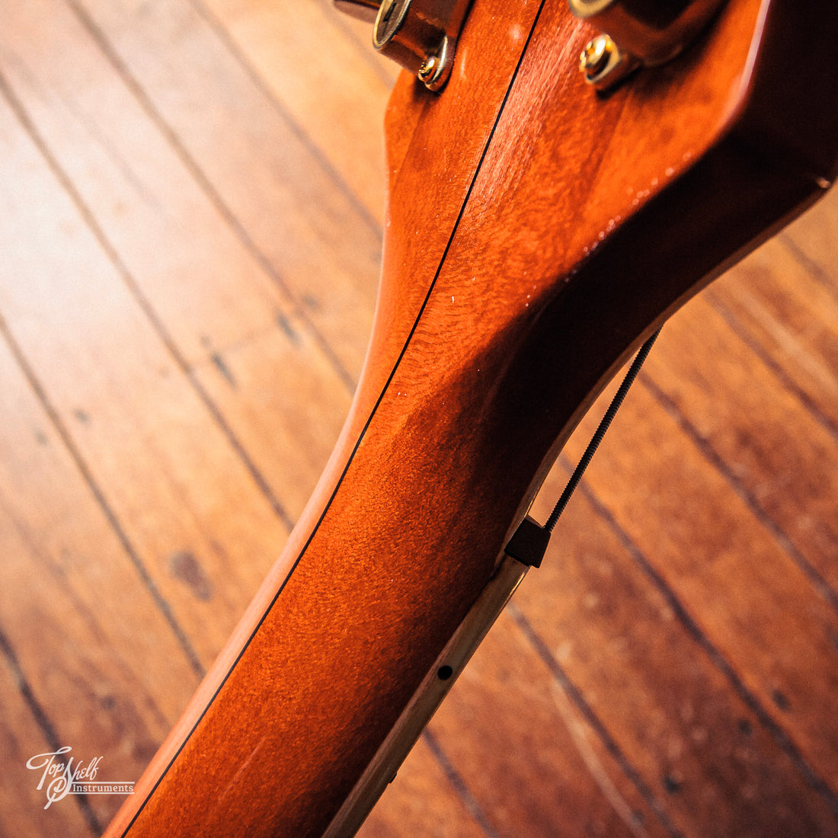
the guitar string located at 538,534 distance to camera:
23.8 cm.
the spot at pixel 599,171 distance to camera:
19.2 cm.
the spot at pixel 497,100 distance to camera:
21.6 cm.
the spot at pixel 452,148 distance to camera:
22.5 cm.
the spot at pixel 420,41 distance to camera:
23.1 cm.
Euclidean the guitar string located at 538,534–the spot at pixel 497,100:
8.9 cm.
